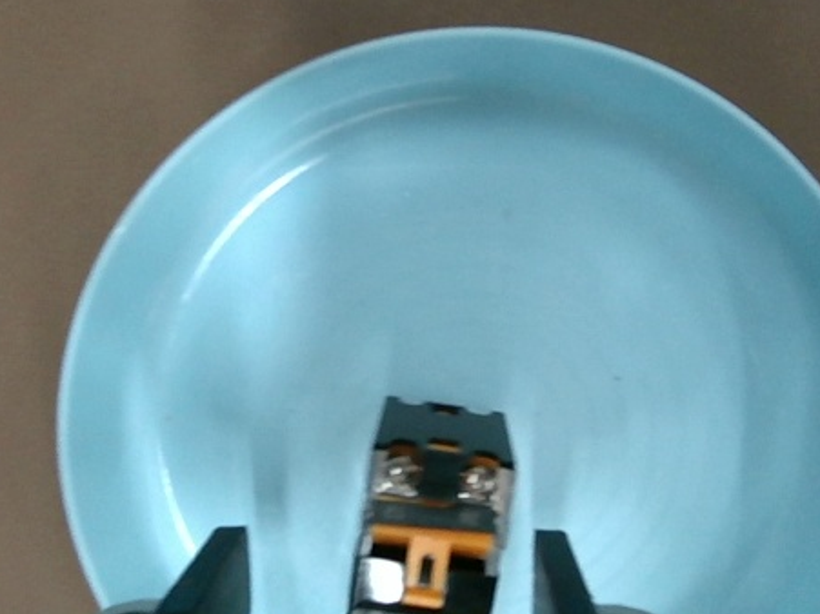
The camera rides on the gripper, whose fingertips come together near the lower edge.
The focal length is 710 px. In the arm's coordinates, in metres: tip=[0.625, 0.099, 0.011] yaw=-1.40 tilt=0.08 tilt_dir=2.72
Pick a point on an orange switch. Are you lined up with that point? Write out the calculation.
Orange switch: pixel (428, 536)
Where the gripper would land: (388, 584)
Offset right in the image ≈ 0.011 m
Offset up in the image ≈ 0.022 m
Image right, in the arm's axes = (cos(yaw), sin(yaw)) = (cos(-1.40), sin(-1.40)) = (0.170, -0.985)
Image up, in the arm's axes = (-sin(yaw), cos(yaw)) = (0.985, 0.170)
Move = offset right · image right + offset up · image up = 0.011 · (0.170, -0.985) + 0.022 · (0.985, 0.170) = (0.024, -0.007) m
Goal = tip + move = (0.625, 0.099) + (0.024, -0.007) = (0.649, 0.092) m
Length of the move = √(0.024² + (-0.007)²) = 0.025 m
Lined up (within 0.02 m)? 0.025 ≥ 0.02, so no
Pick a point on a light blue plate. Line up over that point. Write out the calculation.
Light blue plate: pixel (573, 237)
Where the gripper would land: (388, 584)
Offset right in the image ≈ 0.043 m
Offset up in the image ≈ 0.080 m
Image right, in the arm's axes = (cos(yaw), sin(yaw)) = (cos(-1.40), sin(-1.40)) = (0.170, -0.985)
Image up, in the arm's axes = (-sin(yaw), cos(yaw)) = (0.985, 0.170)
Move = offset right · image right + offset up · image up = 0.043 · (0.170, -0.985) + 0.080 · (0.985, 0.170) = (0.086, -0.029) m
Goal = tip + move = (0.625, 0.099) + (0.086, -0.029) = (0.711, 0.070) m
Length of the move = √(0.086² + (-0.029)²) = 0.091 m
Lined up already (within 0.02 m)? 0.091 ≥ 0.02, so no
